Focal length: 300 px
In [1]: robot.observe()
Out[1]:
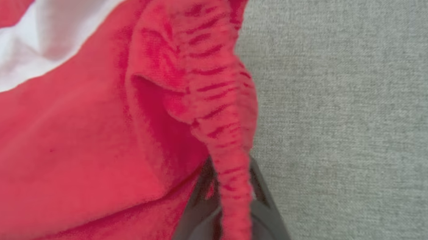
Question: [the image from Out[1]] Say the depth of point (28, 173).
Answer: Roughly 15.9cm

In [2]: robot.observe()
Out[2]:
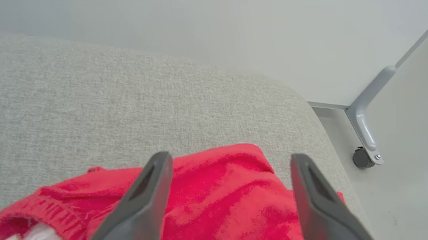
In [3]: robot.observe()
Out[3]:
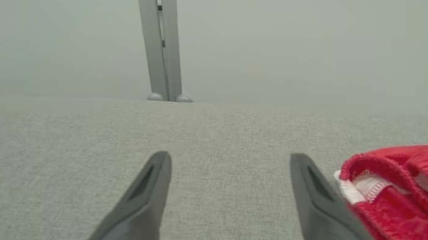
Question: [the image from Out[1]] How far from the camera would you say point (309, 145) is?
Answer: Roughly 13.9cm

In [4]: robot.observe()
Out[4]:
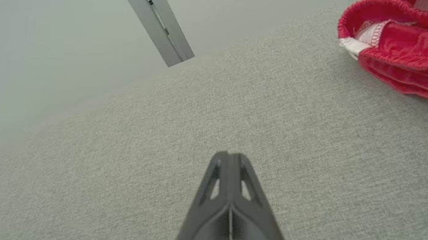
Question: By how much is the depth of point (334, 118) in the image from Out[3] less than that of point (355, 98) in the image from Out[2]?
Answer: 47.7cm

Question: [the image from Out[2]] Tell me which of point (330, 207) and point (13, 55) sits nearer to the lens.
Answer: Point (330, 207)

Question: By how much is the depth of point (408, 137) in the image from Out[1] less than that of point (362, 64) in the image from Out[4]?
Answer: 10.7cm

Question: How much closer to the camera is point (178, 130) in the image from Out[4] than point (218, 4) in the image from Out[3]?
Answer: 34.0cm

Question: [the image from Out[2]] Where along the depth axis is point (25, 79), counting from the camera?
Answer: Roughly 27.0cm

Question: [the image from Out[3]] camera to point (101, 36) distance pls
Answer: Roughly 68.4cm

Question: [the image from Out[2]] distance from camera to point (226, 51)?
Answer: Roughly 66.3cm

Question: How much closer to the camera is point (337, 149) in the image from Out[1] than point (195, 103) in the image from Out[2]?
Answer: 18.7cm

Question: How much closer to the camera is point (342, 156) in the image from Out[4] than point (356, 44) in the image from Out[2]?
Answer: 52.1cm

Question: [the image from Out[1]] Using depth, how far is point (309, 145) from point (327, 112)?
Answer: Roughly 1.8cm

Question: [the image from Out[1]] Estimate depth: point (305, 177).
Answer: Roughly 13.5cm

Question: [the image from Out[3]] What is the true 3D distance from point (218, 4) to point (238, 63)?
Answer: Roughly 13.0cm

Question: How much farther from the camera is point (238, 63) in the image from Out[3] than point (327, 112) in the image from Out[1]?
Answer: 54.3cm

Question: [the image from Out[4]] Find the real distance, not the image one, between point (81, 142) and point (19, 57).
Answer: Roughly 53.8cm

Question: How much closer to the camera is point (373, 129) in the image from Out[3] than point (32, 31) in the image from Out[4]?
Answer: 35.4cm

